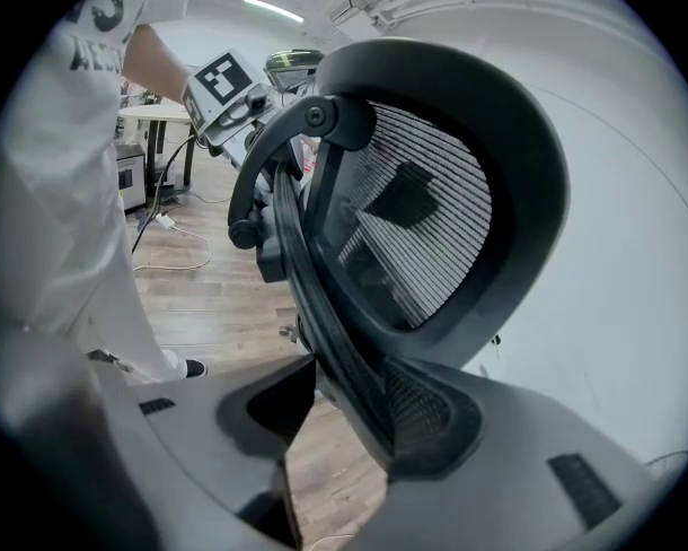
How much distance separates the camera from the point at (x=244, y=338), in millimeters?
806
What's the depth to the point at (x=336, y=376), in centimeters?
9.8
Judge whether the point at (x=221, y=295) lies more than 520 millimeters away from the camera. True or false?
true
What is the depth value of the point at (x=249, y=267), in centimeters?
110.6
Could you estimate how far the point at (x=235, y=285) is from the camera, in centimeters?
96.6
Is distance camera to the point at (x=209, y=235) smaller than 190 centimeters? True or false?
true
